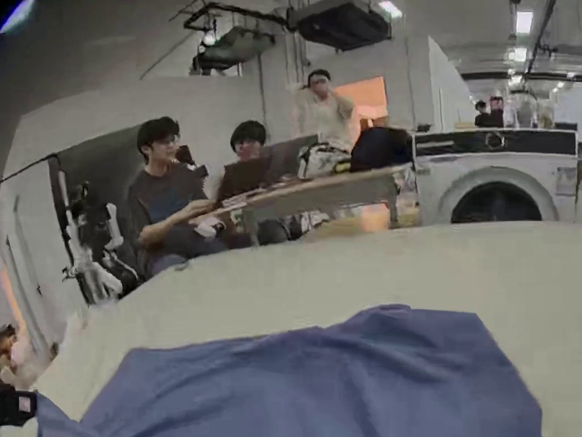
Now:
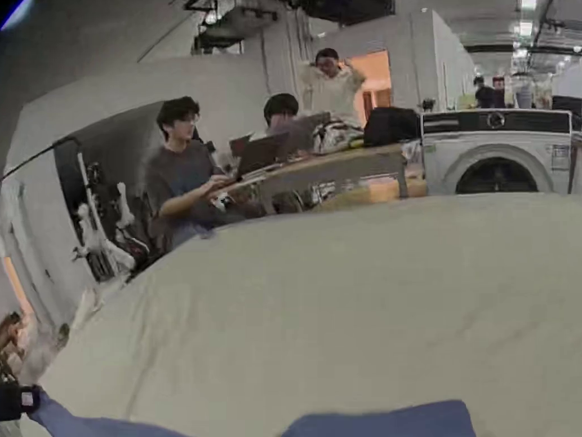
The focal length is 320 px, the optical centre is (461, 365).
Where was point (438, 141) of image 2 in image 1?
[432, 164]
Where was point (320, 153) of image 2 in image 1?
[306, 177]
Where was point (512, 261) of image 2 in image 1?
[528, 317]
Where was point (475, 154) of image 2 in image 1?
[472, 178]
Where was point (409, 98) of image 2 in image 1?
[404, 123]
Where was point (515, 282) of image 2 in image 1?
[534, 353]
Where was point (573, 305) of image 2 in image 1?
out of view
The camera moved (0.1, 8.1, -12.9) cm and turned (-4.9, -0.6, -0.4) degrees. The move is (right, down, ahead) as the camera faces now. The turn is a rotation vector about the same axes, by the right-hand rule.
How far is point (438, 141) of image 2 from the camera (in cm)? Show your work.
Match in image 1: (432, 164)
Lens distortion: too large to triangulate
Depth: about 105.8 cm
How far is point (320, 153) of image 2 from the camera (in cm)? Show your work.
Match in image 1: (306, 177)
Lens distortion: too large to triangulate
Depth: about 110.3 cm
